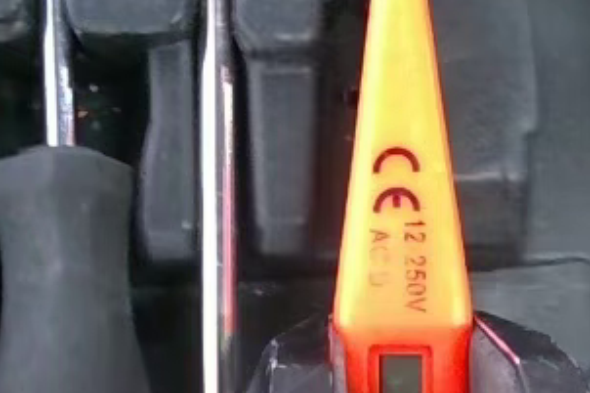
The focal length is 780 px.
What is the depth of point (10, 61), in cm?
10.6
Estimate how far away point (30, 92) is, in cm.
10.8
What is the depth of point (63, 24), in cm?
10.6
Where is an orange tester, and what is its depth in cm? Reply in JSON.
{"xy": [403, 288], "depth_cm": 9.1}
